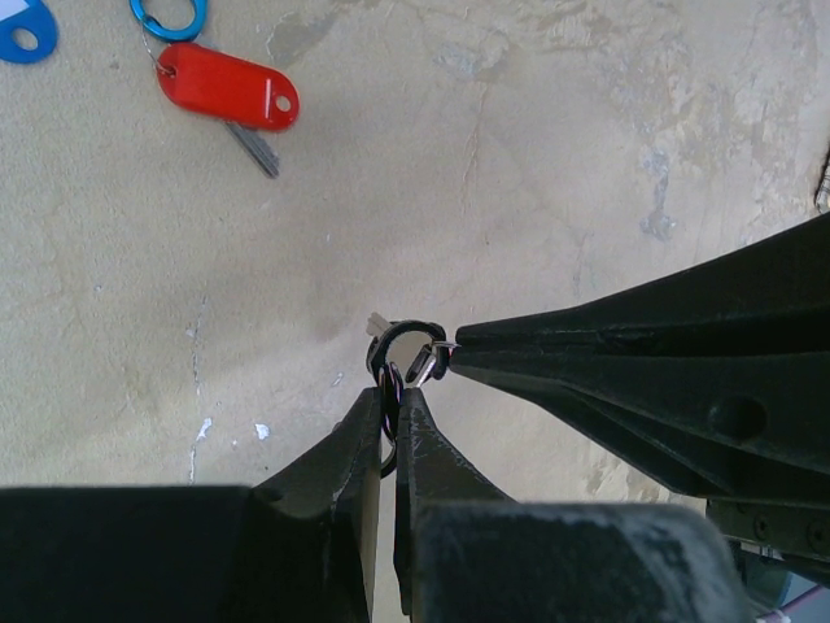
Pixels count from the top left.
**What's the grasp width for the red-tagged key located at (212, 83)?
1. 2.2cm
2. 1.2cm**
1

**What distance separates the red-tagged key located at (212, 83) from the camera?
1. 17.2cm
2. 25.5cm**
1

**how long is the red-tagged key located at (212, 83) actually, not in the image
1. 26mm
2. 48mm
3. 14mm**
2

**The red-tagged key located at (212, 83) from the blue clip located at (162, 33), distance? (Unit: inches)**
0.8in

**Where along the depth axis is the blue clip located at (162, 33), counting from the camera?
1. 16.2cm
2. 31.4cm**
1

